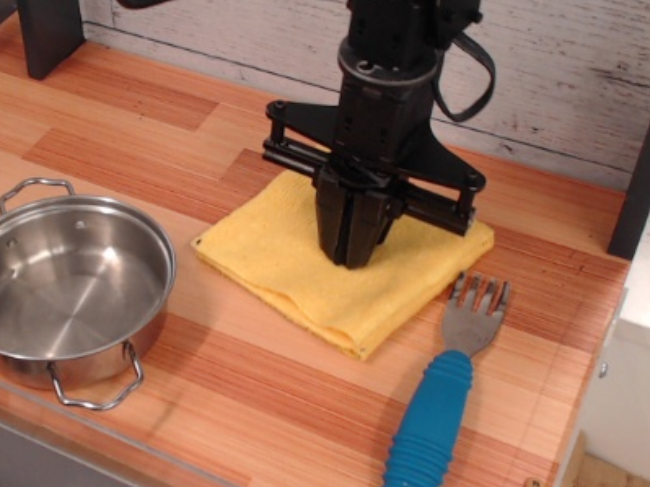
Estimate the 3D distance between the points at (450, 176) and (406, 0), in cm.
8.4
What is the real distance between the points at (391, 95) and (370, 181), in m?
0.05
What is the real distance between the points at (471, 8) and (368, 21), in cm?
4.2
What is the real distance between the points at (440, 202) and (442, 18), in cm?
9.1
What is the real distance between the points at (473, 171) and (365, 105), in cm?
5.6
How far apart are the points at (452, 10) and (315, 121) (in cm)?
8.8
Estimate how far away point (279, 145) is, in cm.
45.8
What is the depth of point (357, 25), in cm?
39.0
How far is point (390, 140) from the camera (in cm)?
41.4
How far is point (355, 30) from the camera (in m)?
0.39
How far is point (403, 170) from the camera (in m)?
0.42
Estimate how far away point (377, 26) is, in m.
0.38
